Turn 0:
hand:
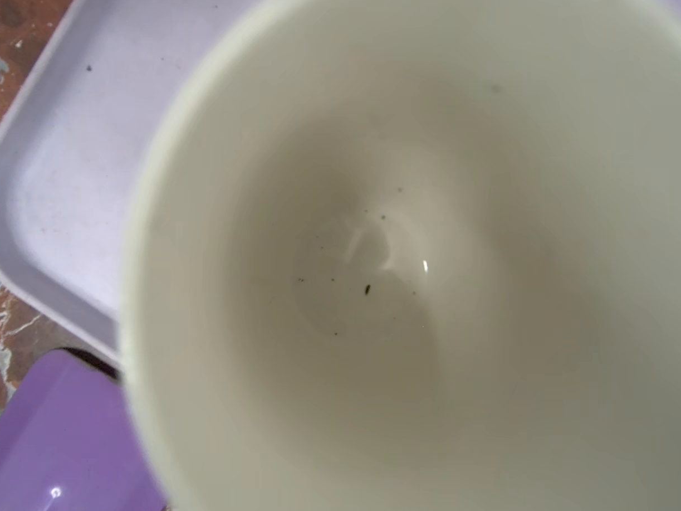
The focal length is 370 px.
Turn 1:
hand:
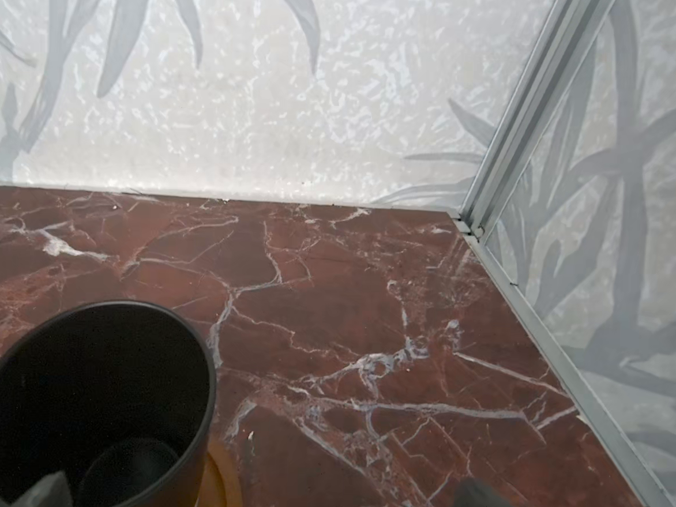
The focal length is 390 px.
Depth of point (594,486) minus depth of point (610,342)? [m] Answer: -0.121
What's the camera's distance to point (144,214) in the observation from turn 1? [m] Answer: 0.395
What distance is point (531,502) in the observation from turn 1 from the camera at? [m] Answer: 0.264
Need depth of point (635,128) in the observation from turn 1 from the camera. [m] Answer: 0.403
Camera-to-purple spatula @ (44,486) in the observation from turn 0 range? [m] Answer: 0.125
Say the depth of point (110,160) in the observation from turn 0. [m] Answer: 0.141
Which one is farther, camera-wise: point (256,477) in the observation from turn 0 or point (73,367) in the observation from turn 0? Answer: point (73,367) in the observation from turn 0
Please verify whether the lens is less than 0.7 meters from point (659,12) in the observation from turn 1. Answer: Yes
